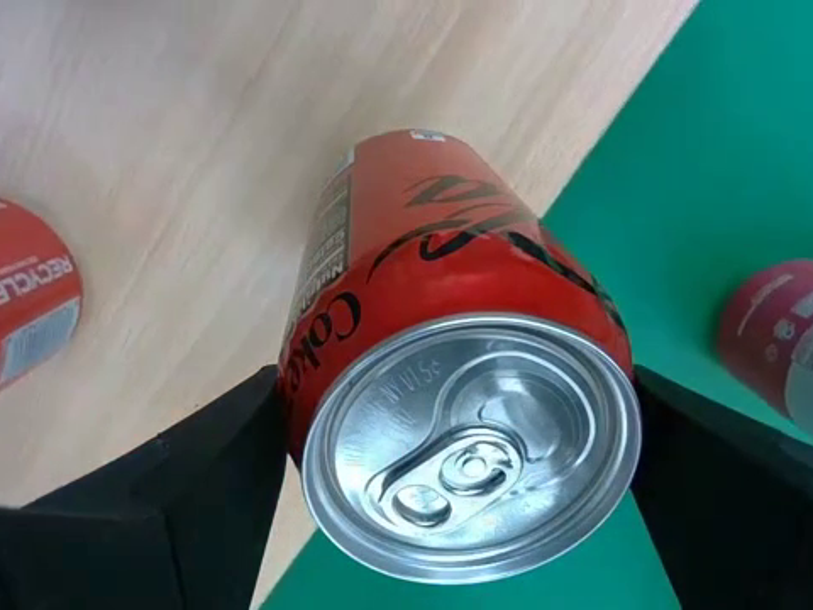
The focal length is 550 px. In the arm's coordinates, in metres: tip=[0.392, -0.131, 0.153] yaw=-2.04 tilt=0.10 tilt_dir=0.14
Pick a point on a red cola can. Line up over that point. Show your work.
Red cola can: pixel (464, 422)
Spot straight below the gripper: (464, 397)
Offset right in the picture ≈ -0.001 m
Offset up in the picture ≈ 0.004 m
Picture right, in the arm's axes = (cos(yaw), sin(yaw)) = (cos(-2.04), sin(-2.04)) = (-0.452, -0.892)
Picture up, in the arm's axes = (-sin(yaw), cos(yaw)) = (0.892, -0.452)
Move = offset right × picture right + offset up × picture up = -0.001 × (-0.452, -0.892) + 0.004 × (0.892, -0.452) = (0.004, -0.001) m
Target = tip + move = (0.392, -0.131) + (0.004, -0.001) = (0.396, -0.132) m
Distance to move = √(0.004² + (-0.001)²) = 0.004 m
Lined up before the move (within 0.02 m)? 0.004 < 0.02, so yes
